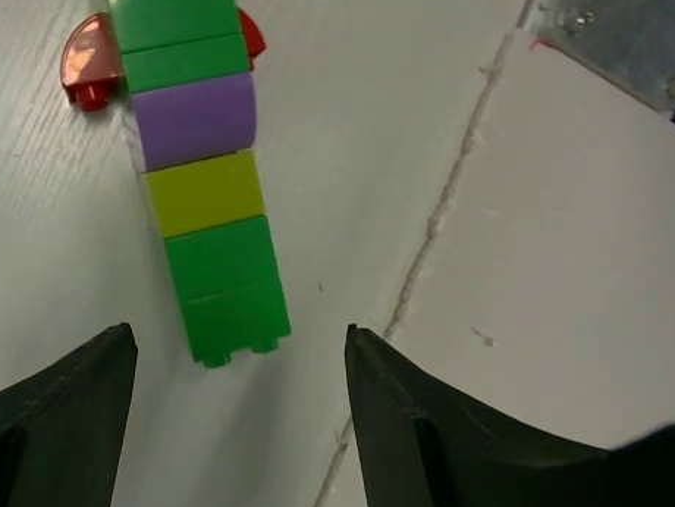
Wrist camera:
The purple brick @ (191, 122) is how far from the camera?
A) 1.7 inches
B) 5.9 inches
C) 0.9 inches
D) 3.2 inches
B
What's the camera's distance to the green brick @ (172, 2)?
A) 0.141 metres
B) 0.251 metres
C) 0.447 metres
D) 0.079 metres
A
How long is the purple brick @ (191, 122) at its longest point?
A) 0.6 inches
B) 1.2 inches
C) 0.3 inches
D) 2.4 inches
B
